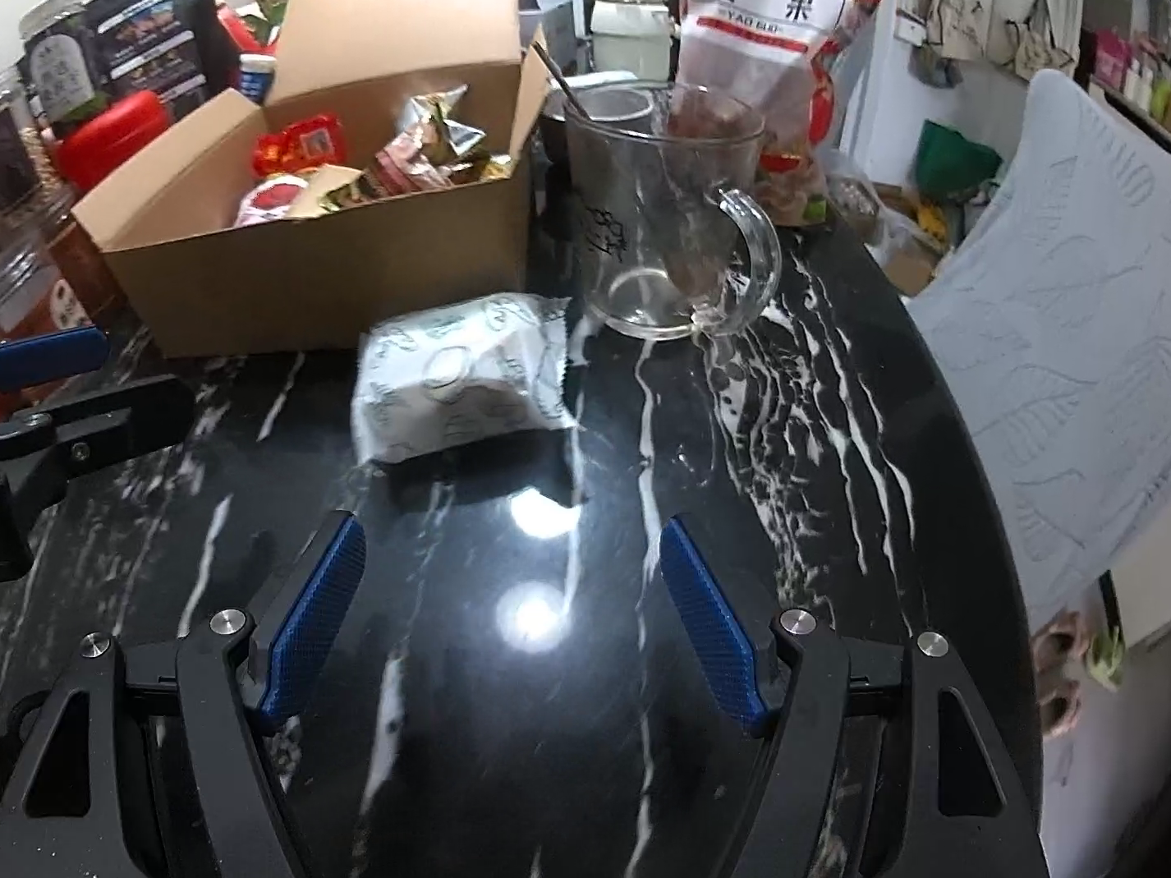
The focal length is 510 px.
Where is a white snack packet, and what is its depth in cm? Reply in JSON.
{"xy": [470, 371], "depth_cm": 17.8}
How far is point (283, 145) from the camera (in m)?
0.356
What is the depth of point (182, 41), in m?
0.308
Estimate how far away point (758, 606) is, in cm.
8.1
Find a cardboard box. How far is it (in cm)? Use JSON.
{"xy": [401, 4], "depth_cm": 34.8}
